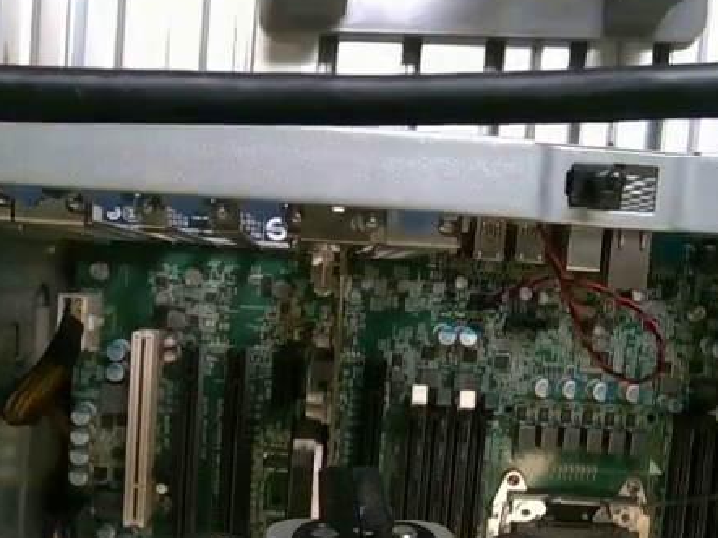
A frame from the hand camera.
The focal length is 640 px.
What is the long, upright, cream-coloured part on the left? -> It is an expansion card slot on the motherboard.
What's the depth to the surface at (x=464, y=535)? Reply in plain English. -> The camera is 28.6 centimetres from the surface at (x=464, y=535).
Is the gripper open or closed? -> The gripper looks closed, with its dark fingers together or nearly so.
Say the depth of the surface at (x=670, y=172). Reply in plain English. -> Estimated at 14.3 centimetres.
What's nearer the camera in this picture, the case wall at (x=188, y=166) or the CPU socket at (x=577, y=520)? Reply in plain English. -> Going with the case wall.
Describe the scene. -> The inside of a computer case is seen from above, with a green circuit board full of slots, capacitors and connectors. A grey metal rail runs across the case, with a thick black cable passing in front of it. Part of a dark gripper shows at the bottom edge.
